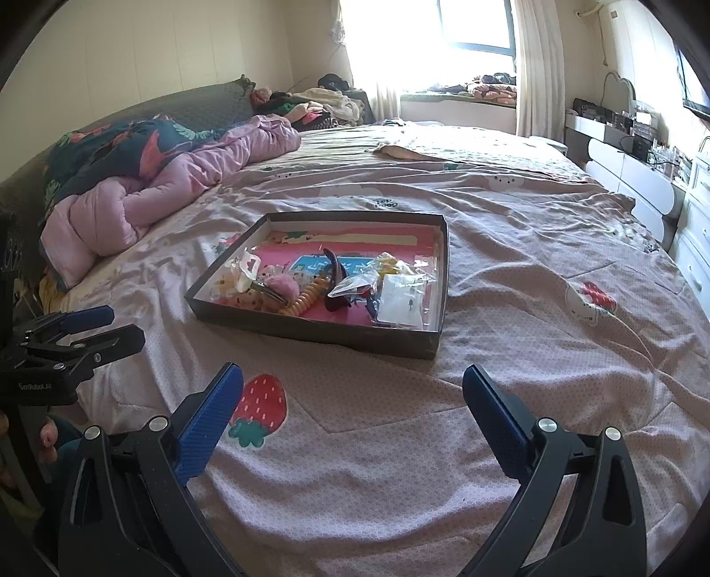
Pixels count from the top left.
Need to know if the spot at pixel (451, 95) is further from the camera than the spot at pixel (254, 91).

Yes.

From where this photo was taken, how far away is the spot at pixel (262, 357)?

25.9cm.

Depth of the spot at pixel (506, 136) from the viewer?

115.4cm.

Tell me the distance from the viewpoint to the spot at pixel (331, 462).

17.2cm.

Camera-to-spot at pixel (168, 145) range?

67.5cm.

What's the depth of the spot at pixel (312, 113) in this frame?

178.2cm.

What is the distance between the spot at pixel (262, 357) and the spot at pixel (312, 113), measured point to point?

211.4cm.

How far do you reckon the spot at pixel (168, 145) is from the spot at pixel (254, 91)?

159.1cm.

